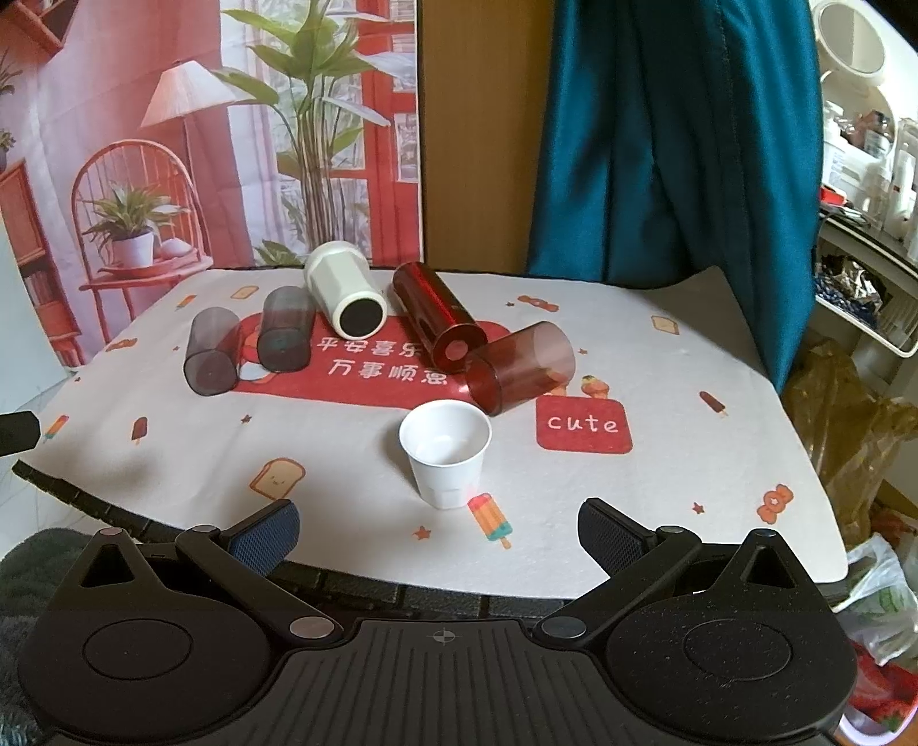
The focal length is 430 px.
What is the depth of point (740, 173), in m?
0.339
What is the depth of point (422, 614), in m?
0.269
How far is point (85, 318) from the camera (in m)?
0.913
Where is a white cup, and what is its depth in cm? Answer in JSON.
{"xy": [444, 436], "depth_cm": 34.3}
